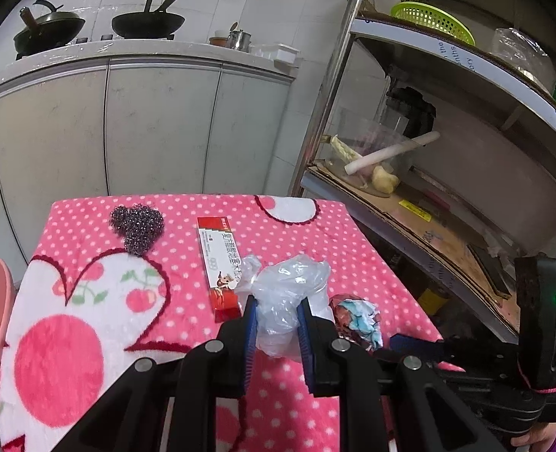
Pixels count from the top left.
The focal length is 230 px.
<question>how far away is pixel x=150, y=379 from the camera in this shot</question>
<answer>Close to 0.054m.</answer>
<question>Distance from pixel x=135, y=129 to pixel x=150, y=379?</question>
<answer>Estimated: 0.764m.</answer>
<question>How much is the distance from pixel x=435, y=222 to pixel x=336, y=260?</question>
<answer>Best guess: 0.337m.</answer>
